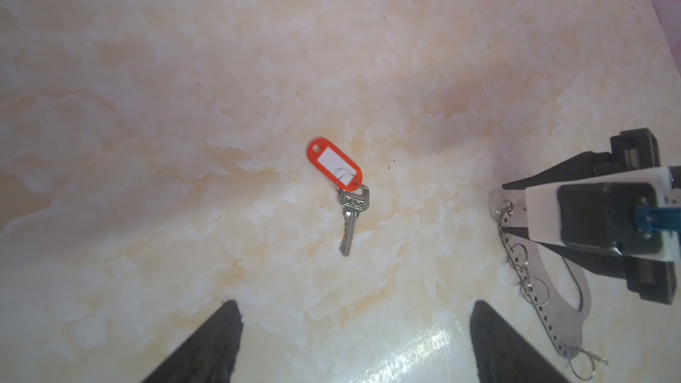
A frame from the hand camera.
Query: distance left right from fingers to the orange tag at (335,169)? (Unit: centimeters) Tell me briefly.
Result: 1.1 cm left or so.
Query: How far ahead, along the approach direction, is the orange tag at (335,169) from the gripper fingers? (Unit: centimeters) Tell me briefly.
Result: 12.5 cm in the pointing direction.
